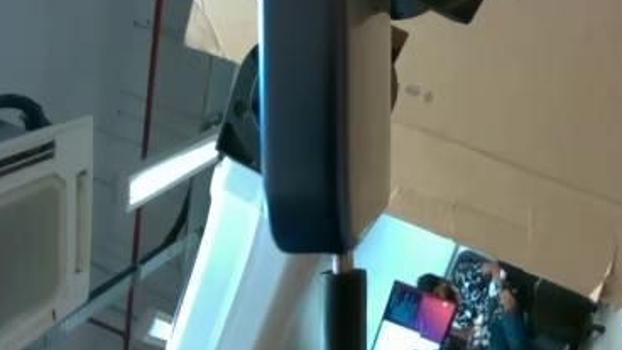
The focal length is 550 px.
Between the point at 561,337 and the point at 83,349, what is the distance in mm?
4249

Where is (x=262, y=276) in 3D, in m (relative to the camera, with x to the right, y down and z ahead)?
(-0.023, 0.051, 0.273)

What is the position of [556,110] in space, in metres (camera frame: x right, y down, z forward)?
(0.369, -0.097, 0.800)

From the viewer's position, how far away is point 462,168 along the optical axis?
0.90 meters

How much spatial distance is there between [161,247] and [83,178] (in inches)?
62.16

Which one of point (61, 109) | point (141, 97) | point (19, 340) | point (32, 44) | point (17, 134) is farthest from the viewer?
point (141, 97)

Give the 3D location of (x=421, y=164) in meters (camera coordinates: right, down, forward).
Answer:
(0.188, -0.017, 0.920)

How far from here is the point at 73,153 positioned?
3.13 metres

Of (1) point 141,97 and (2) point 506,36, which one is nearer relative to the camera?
(2) point 506,36

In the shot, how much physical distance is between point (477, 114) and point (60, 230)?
286.7 centimetres

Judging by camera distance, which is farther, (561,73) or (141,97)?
(141,97)

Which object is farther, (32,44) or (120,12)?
(120,12)

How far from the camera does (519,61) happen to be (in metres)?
0.79

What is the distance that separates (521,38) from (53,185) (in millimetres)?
2813

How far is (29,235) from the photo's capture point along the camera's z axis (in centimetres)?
295.6

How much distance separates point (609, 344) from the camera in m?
4.36

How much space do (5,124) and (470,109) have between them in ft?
8.83

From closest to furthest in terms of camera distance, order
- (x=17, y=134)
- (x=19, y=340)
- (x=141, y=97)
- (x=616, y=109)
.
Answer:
(x=616, y=109), (x=17, y=134), (x=19, y=340), (x=141, y=97)

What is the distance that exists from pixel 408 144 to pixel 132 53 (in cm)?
349.9

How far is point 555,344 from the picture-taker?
4962 mm

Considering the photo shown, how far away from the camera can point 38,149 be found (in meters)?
2.89

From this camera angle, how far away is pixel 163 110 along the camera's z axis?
14.094 ft

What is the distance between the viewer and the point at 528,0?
75.5cm
